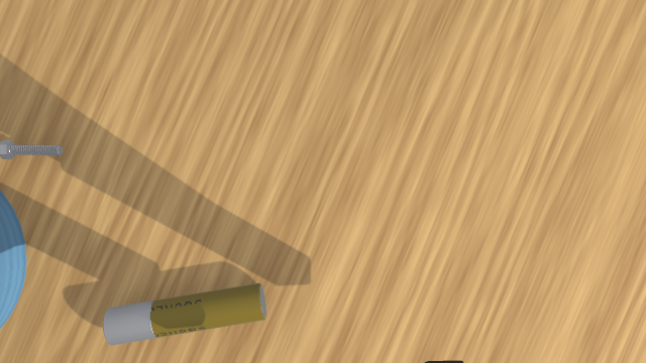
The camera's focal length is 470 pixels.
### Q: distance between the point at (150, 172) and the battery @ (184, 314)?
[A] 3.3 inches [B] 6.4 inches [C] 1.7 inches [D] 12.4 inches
C

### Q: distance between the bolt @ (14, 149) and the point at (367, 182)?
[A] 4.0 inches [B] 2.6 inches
A

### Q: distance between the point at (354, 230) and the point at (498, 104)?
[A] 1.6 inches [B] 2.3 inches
B

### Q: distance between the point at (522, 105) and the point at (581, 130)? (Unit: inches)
0.8 inches

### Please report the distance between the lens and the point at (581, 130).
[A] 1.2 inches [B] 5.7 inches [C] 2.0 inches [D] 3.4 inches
B

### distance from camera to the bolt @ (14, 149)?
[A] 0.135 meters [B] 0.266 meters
A

